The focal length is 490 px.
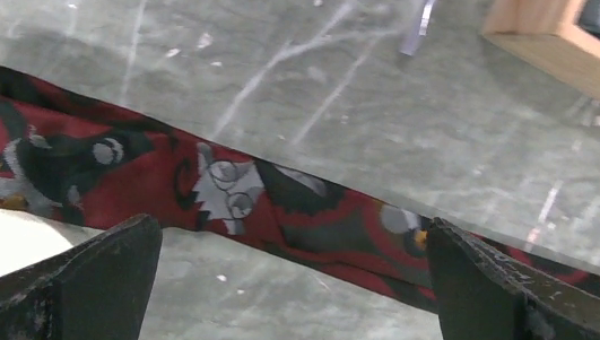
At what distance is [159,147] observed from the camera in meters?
0.192

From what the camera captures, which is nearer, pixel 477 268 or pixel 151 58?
pixel 477 268

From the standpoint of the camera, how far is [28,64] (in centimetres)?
18.1

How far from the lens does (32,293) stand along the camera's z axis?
0.086m

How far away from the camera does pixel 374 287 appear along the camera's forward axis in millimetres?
236

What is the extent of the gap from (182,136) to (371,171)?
0.085 m

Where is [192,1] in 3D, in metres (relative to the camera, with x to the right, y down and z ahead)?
(-0.042, -0.065, 0.190)

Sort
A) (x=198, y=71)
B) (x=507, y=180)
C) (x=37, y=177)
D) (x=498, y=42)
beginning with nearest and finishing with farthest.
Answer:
(x=37, y=177) → (x=198, y=71) → (x=498, y=42) → (x=507, y=180)

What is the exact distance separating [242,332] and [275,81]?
0.116m

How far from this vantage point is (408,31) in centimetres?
21.4

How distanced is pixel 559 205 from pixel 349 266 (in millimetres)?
120

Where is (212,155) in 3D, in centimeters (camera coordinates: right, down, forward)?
(-3.6, -0.6, 20.4)

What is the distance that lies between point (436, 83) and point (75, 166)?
0.156 meters

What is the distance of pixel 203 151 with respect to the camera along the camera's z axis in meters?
0.202

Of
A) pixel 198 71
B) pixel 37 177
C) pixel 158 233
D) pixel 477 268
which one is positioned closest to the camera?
pixel 477 268

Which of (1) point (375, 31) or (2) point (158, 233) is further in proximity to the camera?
(1) point (375, 31)

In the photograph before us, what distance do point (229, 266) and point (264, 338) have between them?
4.1 centimetres

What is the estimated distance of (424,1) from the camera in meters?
0.212

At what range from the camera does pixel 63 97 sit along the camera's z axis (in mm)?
183

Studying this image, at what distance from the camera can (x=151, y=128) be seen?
194 mm

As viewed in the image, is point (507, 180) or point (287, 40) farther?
point (507, 180)

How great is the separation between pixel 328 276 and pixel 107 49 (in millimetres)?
137

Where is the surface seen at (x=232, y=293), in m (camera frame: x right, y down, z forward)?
(-0.031, 0.056, 0.221)
